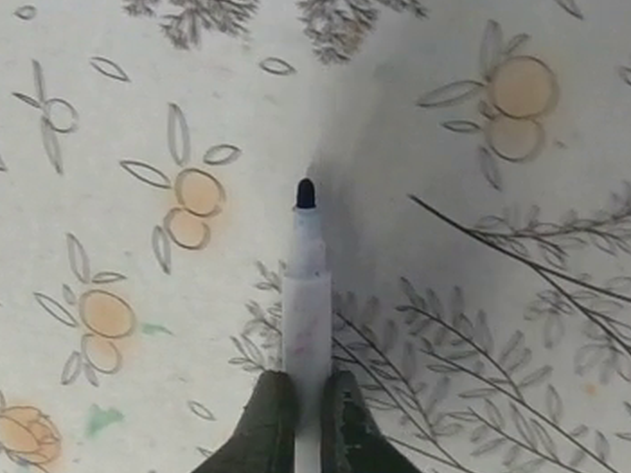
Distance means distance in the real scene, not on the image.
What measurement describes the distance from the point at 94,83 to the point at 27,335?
6.1 centimetres

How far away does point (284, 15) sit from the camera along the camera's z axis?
0.132 m

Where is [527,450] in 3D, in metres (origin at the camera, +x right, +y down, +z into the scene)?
(0.039, 0.040, 0.142)

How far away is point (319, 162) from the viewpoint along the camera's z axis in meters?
0.138

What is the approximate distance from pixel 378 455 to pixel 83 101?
3.55 inches

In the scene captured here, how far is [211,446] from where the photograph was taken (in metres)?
0.166

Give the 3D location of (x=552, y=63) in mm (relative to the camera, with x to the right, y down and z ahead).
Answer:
(36, -26, 121)

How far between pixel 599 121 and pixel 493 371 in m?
0.047

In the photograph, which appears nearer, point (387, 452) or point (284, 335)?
point (387, 452)

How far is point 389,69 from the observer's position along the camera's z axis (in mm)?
129

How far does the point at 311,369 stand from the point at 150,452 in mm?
53

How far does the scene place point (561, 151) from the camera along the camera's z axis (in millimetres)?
125

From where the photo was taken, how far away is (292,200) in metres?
0.142

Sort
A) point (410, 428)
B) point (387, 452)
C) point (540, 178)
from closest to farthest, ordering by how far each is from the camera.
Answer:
point (387, 452)
point (540, 178)
point (410, 428)

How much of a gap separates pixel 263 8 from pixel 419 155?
0.118 ft

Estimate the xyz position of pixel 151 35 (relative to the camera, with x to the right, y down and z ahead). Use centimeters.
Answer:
(-2.9, -3.5, 14.1)

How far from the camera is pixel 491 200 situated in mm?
130

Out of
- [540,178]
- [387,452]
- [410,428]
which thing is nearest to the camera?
[387,452]

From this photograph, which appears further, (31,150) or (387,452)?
(31,150)

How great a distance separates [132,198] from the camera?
6.00 inches

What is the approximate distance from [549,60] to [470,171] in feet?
0.070

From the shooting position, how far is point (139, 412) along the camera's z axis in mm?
169
